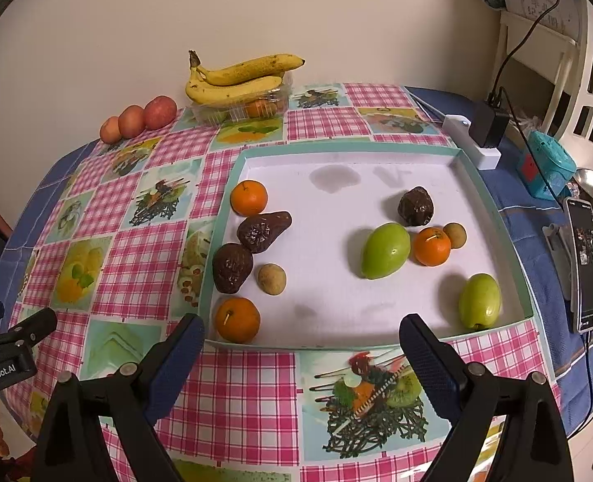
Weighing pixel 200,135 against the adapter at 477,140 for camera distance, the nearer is the adapter at 477,140.
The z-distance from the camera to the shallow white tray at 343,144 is 29.1cm.
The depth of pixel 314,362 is 18.3cm.
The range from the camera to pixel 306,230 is 25.3cm.
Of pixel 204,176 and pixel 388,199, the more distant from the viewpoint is pixel 204,176.
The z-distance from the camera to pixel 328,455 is 13.3cm.
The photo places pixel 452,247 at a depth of 21.6cm.
